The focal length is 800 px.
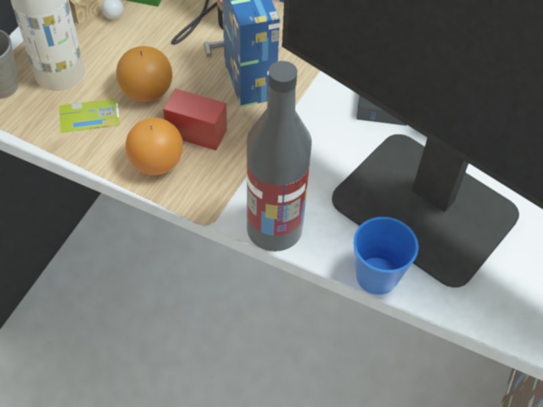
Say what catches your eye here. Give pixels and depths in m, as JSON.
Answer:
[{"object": "card", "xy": [89, 115], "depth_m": 1.177}, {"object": "block", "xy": [197, 118], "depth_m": 1.103}, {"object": "bottle", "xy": [277, 165], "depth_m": 0.901}, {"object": "box", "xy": [250, 47], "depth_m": 1.098}]

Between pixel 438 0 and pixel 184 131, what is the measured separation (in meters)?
0.437

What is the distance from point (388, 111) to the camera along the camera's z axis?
1012 millimetres

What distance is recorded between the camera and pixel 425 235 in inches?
41.85

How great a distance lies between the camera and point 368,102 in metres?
1.170

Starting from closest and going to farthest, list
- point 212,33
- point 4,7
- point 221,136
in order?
point 221,136, point 212,33, point 4,7

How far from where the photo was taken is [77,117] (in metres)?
1.175

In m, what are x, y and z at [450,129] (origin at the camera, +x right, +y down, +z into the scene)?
(0.215, -0.088, 0.954)

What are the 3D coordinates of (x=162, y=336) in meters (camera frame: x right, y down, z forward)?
(-0.263, 0.322, 1.920)

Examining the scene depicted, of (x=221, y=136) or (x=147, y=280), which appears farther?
(x=147, y=280)

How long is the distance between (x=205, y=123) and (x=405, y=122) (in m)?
0.280

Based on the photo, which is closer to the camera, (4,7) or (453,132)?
(453,132)

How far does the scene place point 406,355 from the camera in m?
1.908

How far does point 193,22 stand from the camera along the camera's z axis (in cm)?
128.9

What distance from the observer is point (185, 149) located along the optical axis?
1147mm

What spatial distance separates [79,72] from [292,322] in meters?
0.955

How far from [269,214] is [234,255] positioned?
108.1 centimetres

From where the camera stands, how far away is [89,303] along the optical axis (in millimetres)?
1965
